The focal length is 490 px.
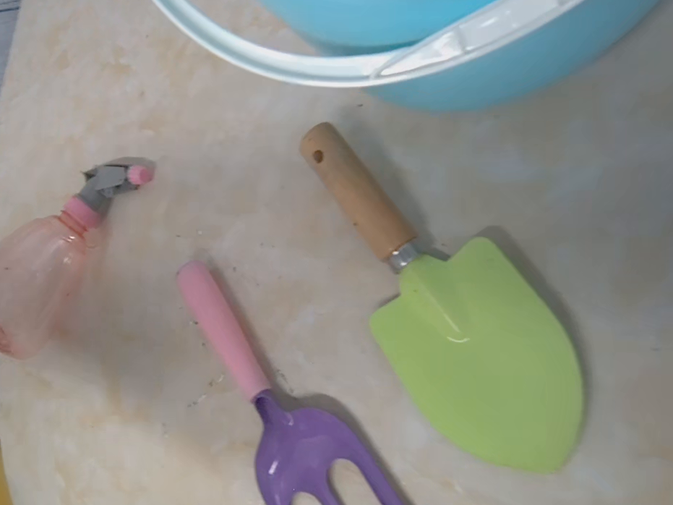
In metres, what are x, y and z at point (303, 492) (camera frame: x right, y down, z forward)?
(-0.021, 0.127, 0.279)

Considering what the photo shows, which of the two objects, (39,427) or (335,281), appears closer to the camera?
(335,281)

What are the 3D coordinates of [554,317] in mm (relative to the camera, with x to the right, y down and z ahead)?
(88, 26, 237)

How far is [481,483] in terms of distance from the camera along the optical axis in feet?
0.801

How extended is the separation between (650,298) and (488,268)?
57 mm

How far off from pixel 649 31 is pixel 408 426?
7.69 inches

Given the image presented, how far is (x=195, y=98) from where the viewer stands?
379 millimetres

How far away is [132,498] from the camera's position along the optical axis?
1.097 ft

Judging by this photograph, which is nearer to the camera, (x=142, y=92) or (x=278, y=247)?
(x=278, y=247)

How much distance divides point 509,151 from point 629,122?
4.5 centimetres

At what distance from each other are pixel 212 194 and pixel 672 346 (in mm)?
262

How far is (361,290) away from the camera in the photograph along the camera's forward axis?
288 mm

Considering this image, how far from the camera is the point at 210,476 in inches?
12.15

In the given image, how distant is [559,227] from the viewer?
251 mm

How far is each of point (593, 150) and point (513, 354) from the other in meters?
0.091

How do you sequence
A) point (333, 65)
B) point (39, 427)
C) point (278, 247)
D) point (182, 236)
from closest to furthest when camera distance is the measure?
1. point (333, 65)
2. point (278, 247)
3. point (182, 236)
4. point (39, 427)

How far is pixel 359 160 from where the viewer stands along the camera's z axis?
27.5cm

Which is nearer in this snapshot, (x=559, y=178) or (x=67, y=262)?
(x=559, y=178)

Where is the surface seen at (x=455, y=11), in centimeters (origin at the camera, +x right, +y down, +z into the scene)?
(3.4, -7.0, 16.6)

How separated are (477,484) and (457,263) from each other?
9.5cm

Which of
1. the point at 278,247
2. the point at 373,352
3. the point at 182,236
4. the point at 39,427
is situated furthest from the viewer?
the point at 39,427

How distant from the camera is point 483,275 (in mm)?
252

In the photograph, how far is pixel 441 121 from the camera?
28.4 cm
